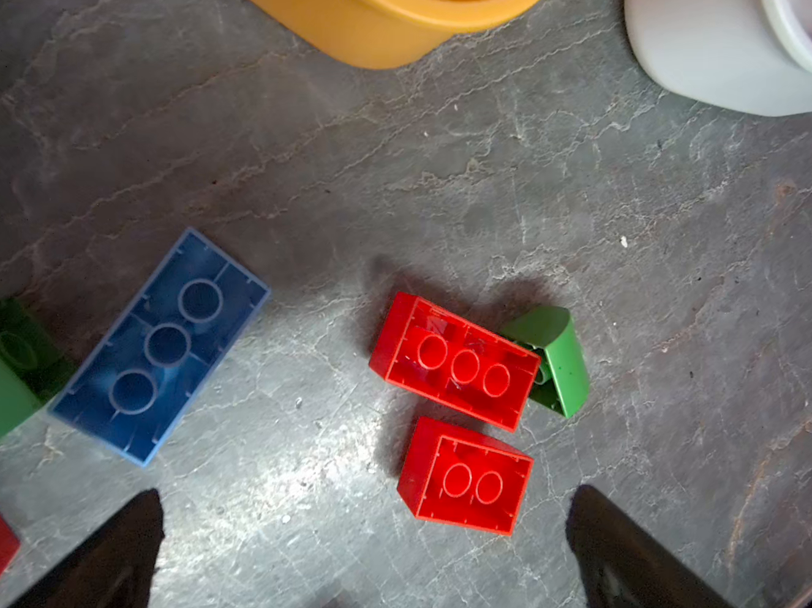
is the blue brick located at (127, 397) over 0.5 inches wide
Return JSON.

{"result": true}

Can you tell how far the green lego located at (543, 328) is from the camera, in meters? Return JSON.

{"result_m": 0.18}

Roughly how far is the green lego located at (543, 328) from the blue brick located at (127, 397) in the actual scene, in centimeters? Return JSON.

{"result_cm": 16}

